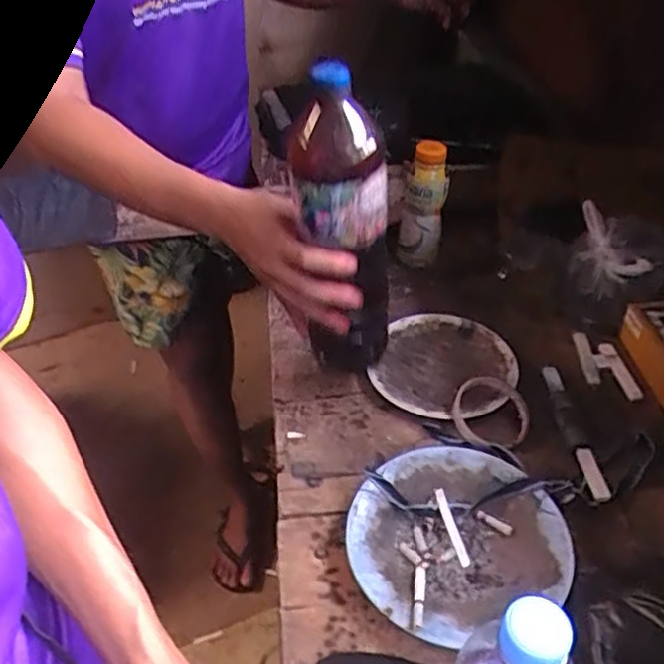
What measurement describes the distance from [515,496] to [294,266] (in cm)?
29.5

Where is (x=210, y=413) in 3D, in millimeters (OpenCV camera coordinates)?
(-272, 181, 1488)

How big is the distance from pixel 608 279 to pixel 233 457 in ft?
3.17

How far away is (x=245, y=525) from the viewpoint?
147.0 cm

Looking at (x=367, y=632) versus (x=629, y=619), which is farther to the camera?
(x=367, y=632)

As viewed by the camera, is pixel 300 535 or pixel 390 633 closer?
pixel 390 633

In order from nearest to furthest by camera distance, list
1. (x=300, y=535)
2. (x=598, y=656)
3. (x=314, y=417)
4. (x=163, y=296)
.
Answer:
(x=598, y=656) → (x=300, y=535) → (x=314, y=417) → (x=163, y=296)

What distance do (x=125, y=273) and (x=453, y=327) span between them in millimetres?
603

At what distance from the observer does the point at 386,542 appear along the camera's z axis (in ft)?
1.99

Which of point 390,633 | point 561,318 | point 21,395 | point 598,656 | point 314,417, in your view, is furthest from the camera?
point 561,318

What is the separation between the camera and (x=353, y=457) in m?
0.69

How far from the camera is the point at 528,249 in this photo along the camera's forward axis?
3.061 ft

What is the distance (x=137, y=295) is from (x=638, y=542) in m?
0.86

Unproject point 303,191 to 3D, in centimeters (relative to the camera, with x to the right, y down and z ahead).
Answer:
(-2.4, -12.0, 57.1)

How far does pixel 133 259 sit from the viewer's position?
1119 millimetres

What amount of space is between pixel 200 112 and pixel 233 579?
953 millimetres

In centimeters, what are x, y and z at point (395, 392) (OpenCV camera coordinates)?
(7.0, 6.6, 73.6)

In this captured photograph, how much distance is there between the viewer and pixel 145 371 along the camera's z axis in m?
1.93

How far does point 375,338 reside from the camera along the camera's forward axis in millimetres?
727

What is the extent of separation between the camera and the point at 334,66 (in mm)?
523

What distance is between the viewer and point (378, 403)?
29.00 inches

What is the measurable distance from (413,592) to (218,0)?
84.7cm

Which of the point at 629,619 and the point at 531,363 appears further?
the point at 531,363
